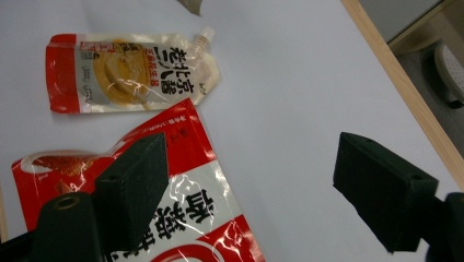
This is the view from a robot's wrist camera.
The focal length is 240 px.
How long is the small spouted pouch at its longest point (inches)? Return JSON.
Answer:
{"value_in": 6.3}
